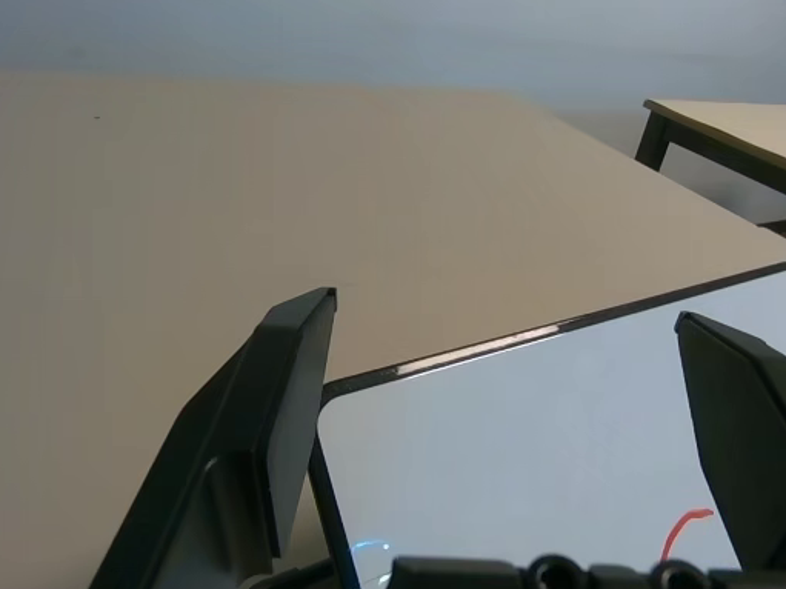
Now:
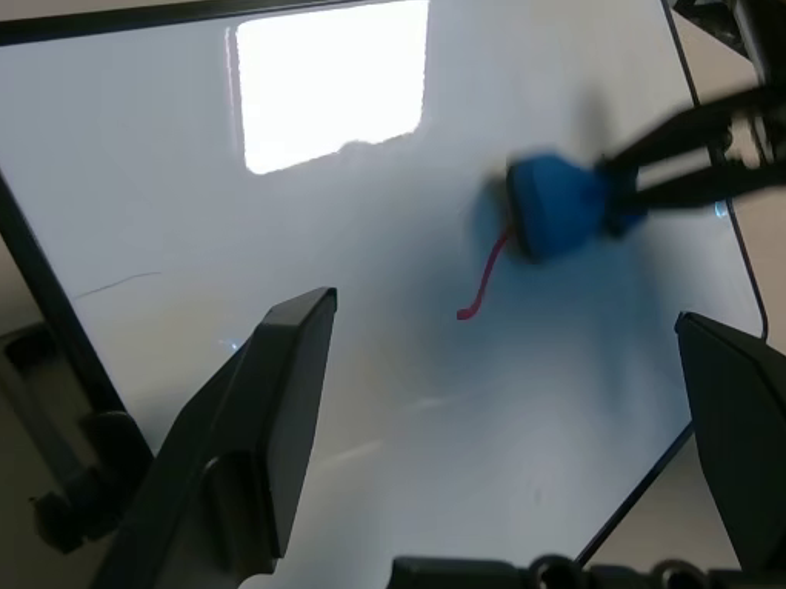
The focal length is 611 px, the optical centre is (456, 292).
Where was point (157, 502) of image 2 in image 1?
on the gripper
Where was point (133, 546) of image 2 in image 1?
on the gripper
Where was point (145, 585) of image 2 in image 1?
on the gripper
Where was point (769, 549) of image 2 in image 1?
on the gripper
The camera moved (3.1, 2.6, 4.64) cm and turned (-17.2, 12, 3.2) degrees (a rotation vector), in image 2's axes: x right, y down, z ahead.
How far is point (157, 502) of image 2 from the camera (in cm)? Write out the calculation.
Same point in image 1: it moves with the camera, so can't triangulate
Estimated depth ≈ 6.9 cm
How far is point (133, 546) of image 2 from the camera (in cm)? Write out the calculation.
Same point in image 1: it moves with the camera, so can't triangulate
Estimated depth ≈ 6.4 cm
